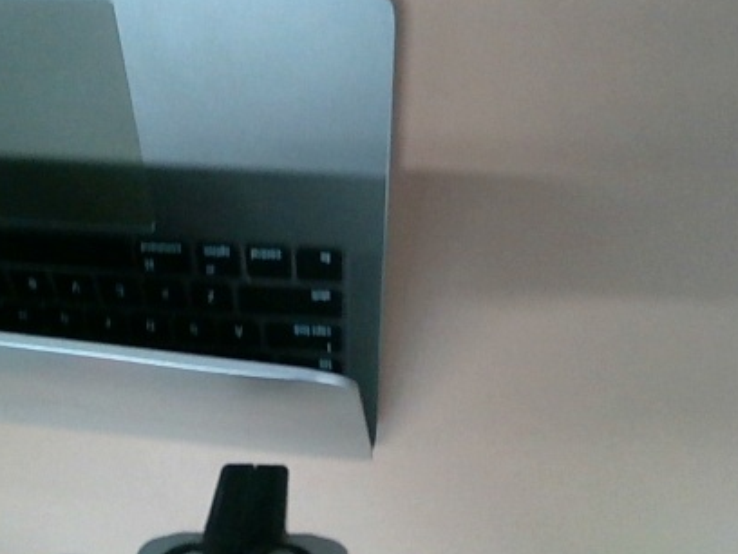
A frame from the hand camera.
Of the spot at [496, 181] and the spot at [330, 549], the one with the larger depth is the spot at [496, 181].
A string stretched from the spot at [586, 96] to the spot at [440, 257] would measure 7.6 centimetres.
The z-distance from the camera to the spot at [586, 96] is 22.0 centimetres.
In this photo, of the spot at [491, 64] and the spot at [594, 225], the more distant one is the spot at [594, 225].
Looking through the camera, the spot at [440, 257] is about 26.1 centimetres away.
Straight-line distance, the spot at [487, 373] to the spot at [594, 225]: 8.0 centimetres.
